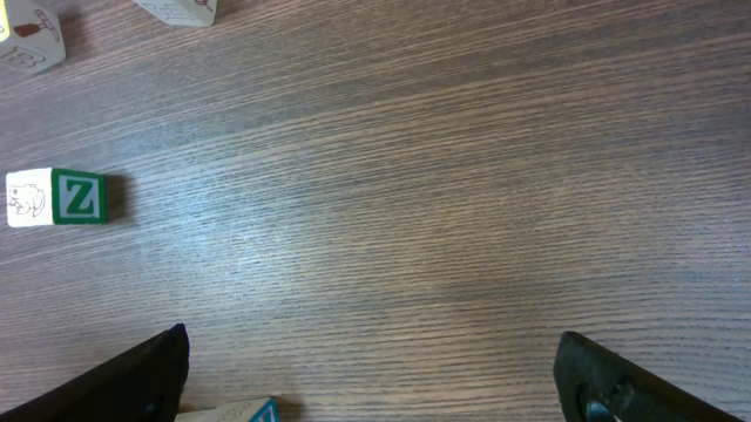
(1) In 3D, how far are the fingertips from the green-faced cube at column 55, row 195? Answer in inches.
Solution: 7.7in
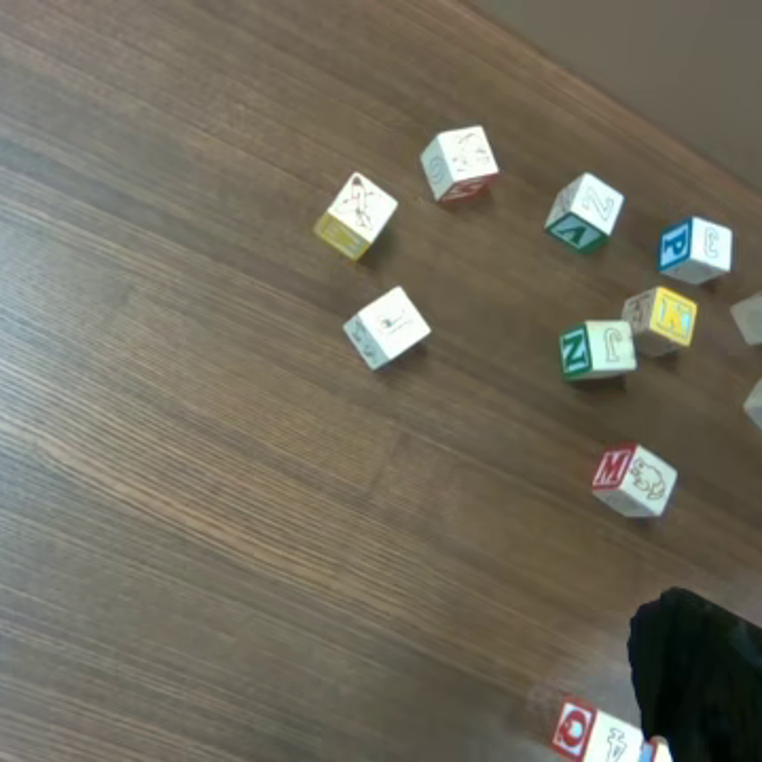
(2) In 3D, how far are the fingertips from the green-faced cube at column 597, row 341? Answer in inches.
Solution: 13.4in
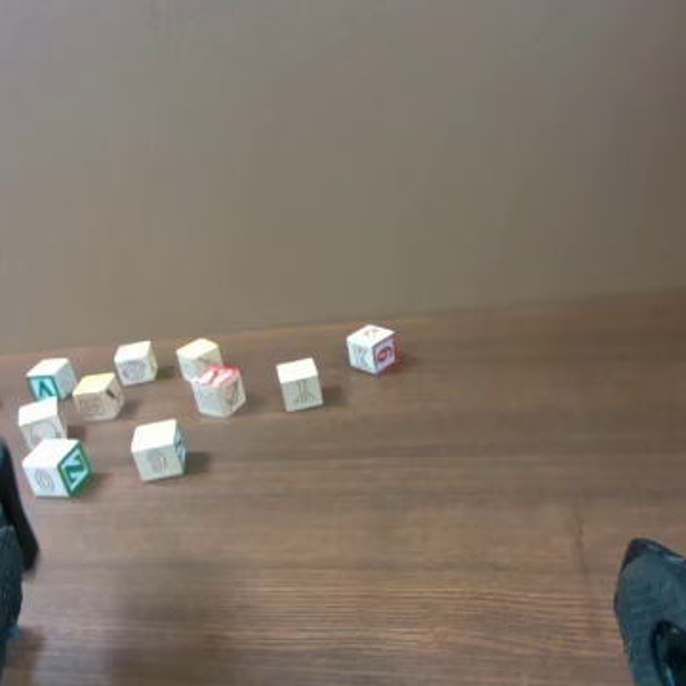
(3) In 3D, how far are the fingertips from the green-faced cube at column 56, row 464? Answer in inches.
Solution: 14.9in
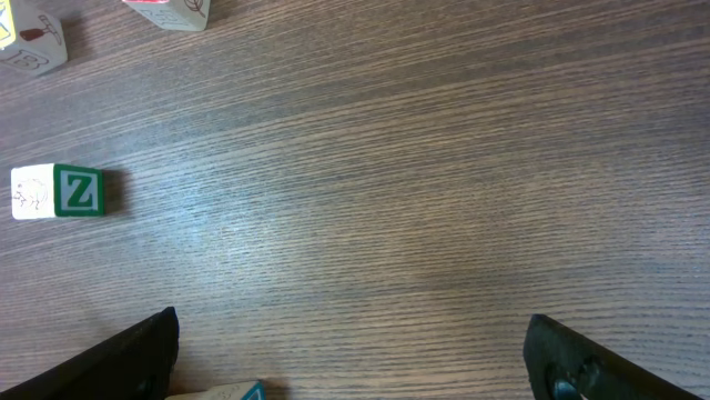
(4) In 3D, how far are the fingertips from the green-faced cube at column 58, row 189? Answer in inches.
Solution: 7.6in
